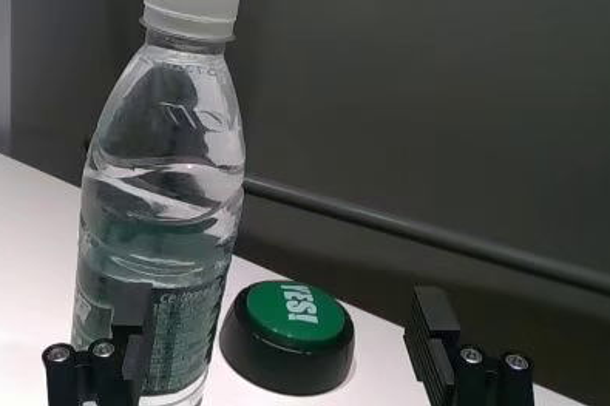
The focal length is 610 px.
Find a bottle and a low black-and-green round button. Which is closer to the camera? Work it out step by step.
Bottle: at (164, 173), depth ≈ 19.4 cm
Low black-and-green round button: at (288, 335), depth ≈ 35.5 cm
Comparison: 19.4 < 35.5
Answer: bottle
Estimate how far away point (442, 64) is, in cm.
80.8
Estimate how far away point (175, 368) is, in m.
0.24
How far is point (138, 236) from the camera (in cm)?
20.4
